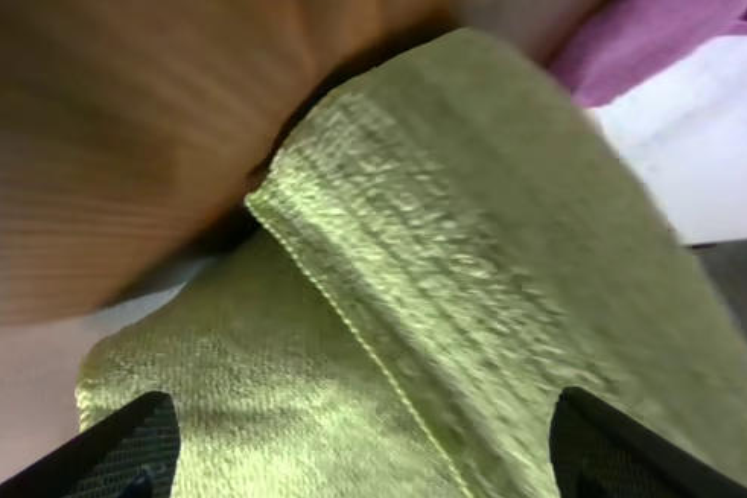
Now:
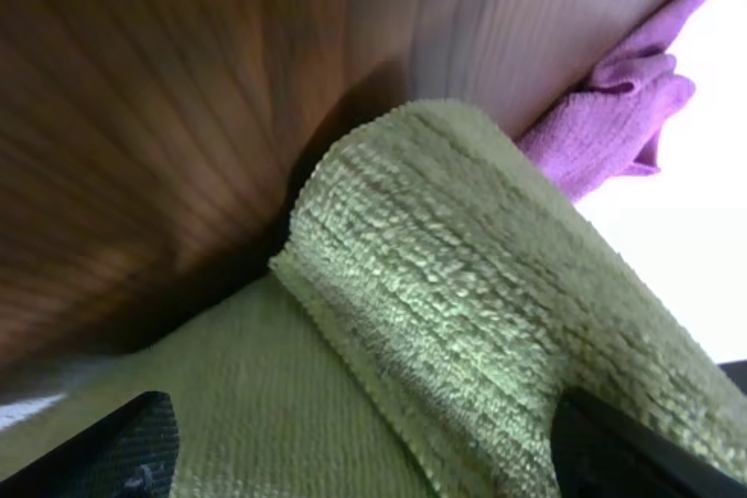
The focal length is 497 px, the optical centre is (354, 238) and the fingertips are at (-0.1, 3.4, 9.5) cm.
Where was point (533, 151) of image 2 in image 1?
[610, 23]
